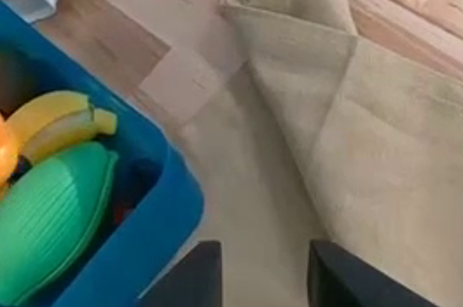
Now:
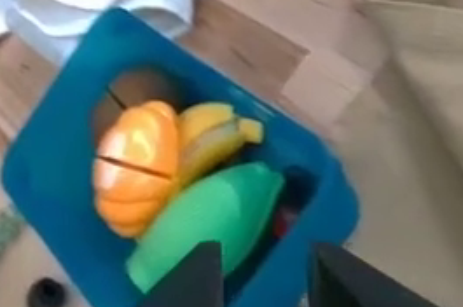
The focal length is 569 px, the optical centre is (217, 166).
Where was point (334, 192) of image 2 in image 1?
[180, 189]
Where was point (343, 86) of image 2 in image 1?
[200, 85]
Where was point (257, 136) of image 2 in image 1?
[111, 128]
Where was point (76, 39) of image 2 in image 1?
out of view
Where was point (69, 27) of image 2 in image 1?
out of view
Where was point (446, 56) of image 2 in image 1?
[296, 66]
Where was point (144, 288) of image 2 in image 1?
out of view
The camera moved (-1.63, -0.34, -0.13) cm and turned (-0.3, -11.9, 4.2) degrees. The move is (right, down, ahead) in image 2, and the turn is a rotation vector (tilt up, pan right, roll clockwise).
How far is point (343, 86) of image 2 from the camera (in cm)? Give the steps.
Match in image 1: (200, 85)
Lens distortion: small
With the camera's turn undone = (200, 85) rotated by (0.3, 11.9, -4.2) degrees = (313, 78)
Parallax in x = 313 - 343 = -30 px
Pixels from centre = 313 - 217 = 96 px
Depth = (focal length * move right - pixels from centre * move ahead) / parallax = (569 * (-1.63) - 96 * (-0.13)) / (-30) = (-927.47 - (-12.48)) / (-30) = -914.99 / (-30) = 30.5 cm
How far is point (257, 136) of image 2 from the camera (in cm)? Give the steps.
Match in image 1: (111, 128)
Lens distortion: small
With the camera's turn undone = (111, 128) rotated by (0.3, 11.9, -4.2) degrees = (228, 129)
Parallax in x = 228 - 257 = -29 px
Pixels from centre = 228 - 217 = 11 px
Depth = (focal length * move right - pixels from centre * move ahead) / parallax = (569 * (-1.63) - 11 * (-0.13)) / (-29) = (-927.47 - (-1.43)) / (-29) = -926.04 / (-29) = 31.9 cm
